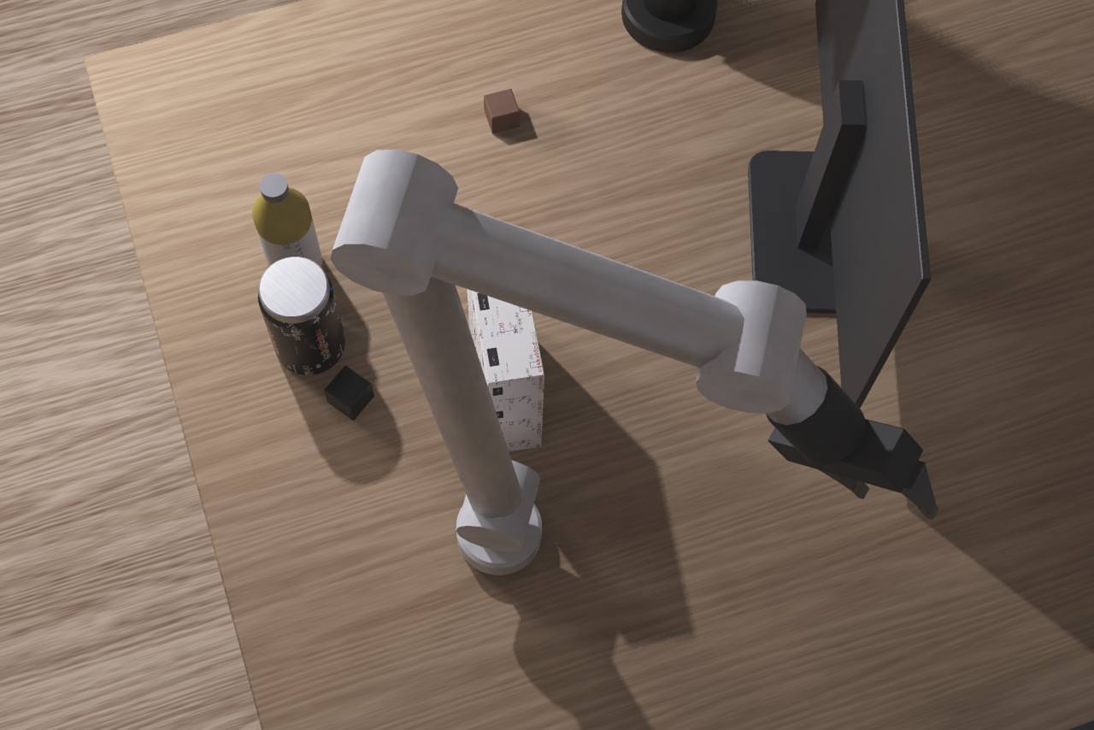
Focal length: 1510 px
When you look at this photo, can you tell me which of the two, the cube at pixel (x=502, y=111) or the jar at pixel (x=302, y=315), is positioned farther away from the camera that took it? -> The cube.
checking depth order, the monitor at pixel (x=850, y=193) or the point at (x=139, y=293) nearer the camera? -> The monitor at pixel (x=850, y=193).
Is the point at (x=249, y=215) nearer the camera than the point at (x=703, y=375) is? -> No.
Is the point at (x=1061, y=492) more than 3.5 feet from where the picture was taken? -> Yes.
Compute the depth of the point at (x=343, y=123) in camera coordinates. -> Approx. 6.2 feet.
Distance from camera: which is greater, the point at (x=258, y=90) or the point at (x=860, y=161)? -> The point at (x=258, y=90).
How far is the jar at pixel (x=302, y=315) away from the cube at pixel (x=502, y=111)? -> Approx. 1.3 feet.
